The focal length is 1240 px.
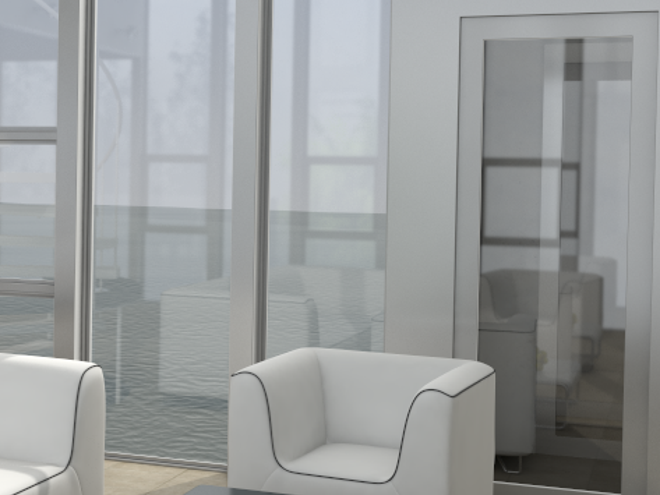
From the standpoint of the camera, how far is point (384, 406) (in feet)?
15.7

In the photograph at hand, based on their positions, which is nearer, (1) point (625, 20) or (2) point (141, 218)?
(1) point (625, 20)

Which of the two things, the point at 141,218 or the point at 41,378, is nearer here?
the point at 41,378

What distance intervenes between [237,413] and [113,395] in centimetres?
175

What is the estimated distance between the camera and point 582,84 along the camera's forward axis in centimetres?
529

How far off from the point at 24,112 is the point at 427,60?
2.06 meters

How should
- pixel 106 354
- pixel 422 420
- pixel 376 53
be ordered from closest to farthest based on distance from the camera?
pixel 422 420, pixel 376 53, pixel 106 354

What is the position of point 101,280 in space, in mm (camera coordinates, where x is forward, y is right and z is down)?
(6011, -1122, 166)

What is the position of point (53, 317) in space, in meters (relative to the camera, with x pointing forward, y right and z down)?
(6.09, -1.38, 0.35)

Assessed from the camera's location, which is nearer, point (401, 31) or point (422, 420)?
point (422, 420)

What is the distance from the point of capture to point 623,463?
532 centimetres

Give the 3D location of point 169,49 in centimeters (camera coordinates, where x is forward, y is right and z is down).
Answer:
(586, -77, -95)

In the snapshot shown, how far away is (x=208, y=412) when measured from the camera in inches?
232

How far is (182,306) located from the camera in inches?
232

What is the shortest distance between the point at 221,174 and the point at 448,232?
3.69 feet

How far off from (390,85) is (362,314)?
3.42 feet

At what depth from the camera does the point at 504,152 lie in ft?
17.7

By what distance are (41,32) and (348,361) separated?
242 cm

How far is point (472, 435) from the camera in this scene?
14.6 feet

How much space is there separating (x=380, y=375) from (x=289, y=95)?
1.54 m

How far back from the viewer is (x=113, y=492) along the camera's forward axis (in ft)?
17.7

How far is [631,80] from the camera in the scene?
207 inches

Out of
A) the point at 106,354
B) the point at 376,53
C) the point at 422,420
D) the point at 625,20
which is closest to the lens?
the point at 422,420
